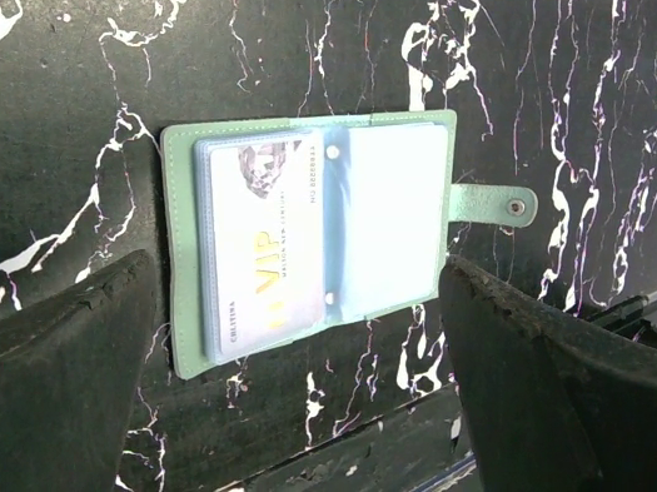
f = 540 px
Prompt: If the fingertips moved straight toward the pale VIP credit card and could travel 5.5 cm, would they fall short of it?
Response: yep

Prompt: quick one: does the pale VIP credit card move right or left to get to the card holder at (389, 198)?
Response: right

